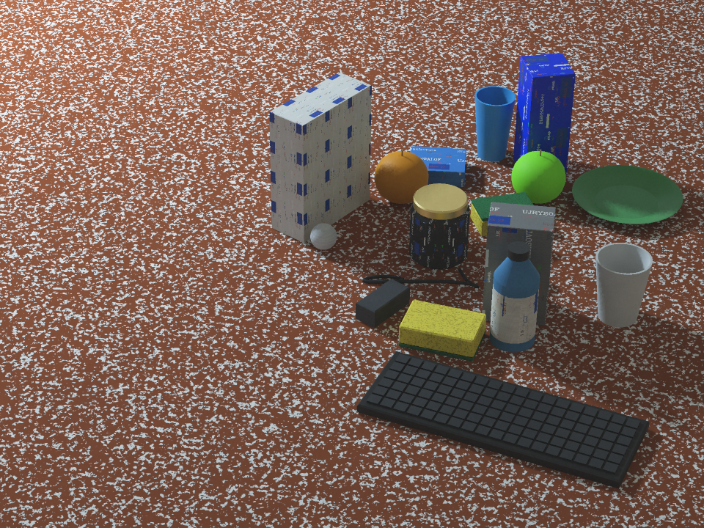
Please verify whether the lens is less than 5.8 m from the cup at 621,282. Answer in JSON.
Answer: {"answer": true}
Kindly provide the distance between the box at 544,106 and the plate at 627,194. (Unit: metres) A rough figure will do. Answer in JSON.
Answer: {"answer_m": 0.2}
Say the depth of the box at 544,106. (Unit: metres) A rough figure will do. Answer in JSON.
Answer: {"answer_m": 2.7}
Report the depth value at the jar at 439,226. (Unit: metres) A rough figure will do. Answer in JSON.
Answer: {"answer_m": 2.5}
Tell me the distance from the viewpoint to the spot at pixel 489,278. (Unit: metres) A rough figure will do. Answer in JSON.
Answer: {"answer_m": 2.4}
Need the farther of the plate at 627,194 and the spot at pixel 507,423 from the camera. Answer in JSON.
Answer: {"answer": "plate at 627,194"}
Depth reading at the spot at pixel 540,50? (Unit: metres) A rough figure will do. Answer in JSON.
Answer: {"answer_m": 3.2}
